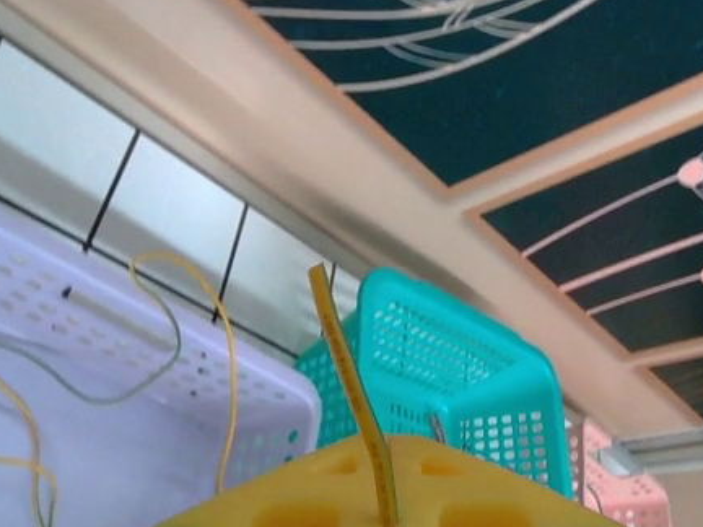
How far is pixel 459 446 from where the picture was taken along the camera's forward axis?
596mm

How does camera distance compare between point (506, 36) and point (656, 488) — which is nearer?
point (506, 36)

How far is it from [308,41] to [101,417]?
0.264m

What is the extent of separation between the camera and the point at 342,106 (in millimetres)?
465

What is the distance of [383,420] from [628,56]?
0.339 metres

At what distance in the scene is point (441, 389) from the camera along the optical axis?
1.940 ft

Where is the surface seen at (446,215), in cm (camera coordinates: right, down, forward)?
(8.3, -4.2, 55.5)

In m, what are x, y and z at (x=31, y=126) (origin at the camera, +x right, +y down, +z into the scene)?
(-0.193, -0.083, 0.392)

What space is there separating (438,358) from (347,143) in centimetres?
19.4

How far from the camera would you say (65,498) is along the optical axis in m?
0.347

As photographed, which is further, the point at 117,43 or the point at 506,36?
the point at 117,43

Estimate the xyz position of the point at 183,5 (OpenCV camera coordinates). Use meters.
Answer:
(-0.108, -0.166, 0.409)

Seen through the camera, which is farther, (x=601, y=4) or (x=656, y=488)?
(x=656, y=488)

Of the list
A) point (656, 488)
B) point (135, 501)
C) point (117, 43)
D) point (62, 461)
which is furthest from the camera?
point (656, 488)

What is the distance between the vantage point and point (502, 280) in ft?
2.067

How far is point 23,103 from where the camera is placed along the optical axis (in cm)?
39.2

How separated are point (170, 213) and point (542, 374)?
0.345 m

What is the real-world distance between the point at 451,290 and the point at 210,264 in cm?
27.8

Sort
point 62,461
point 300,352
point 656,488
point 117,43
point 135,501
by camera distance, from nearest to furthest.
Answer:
point 62,461 → point 135,501 → point 117,43 → point 300,352 → point 656,488

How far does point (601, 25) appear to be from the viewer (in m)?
0.382

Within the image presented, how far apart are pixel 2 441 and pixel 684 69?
1.478ft

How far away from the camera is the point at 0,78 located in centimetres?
38.6

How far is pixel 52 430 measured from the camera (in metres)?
0.352
